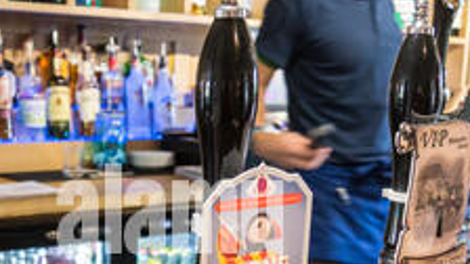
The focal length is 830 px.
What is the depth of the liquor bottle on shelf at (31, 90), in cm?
320.5
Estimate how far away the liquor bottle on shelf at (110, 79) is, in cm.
340.6
